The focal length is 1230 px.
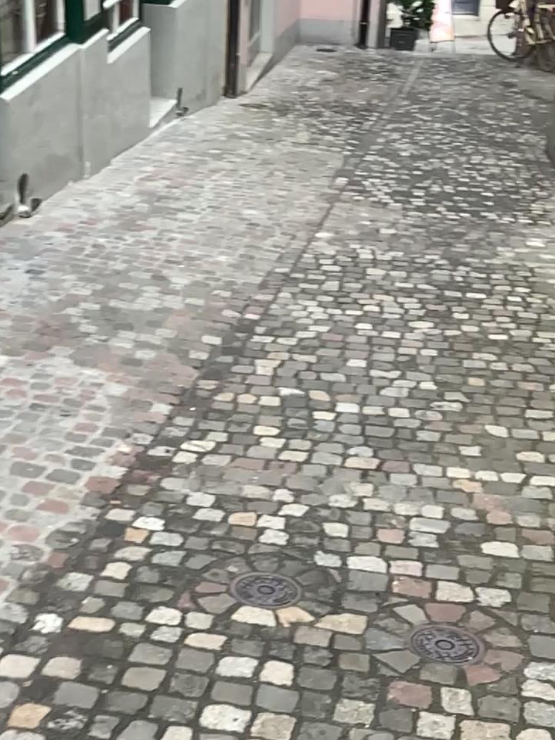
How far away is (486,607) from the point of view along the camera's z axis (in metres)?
3.13

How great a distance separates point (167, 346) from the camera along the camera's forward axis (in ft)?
16.1

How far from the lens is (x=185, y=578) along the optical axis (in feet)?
10.5

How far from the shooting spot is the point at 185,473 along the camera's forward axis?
12.5 feet

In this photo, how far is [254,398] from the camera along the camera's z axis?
4.48 metres

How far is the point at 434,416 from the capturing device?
4.41 metres

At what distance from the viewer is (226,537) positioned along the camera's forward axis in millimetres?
3424

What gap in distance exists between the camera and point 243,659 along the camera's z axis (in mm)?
2839

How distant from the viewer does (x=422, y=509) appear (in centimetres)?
367
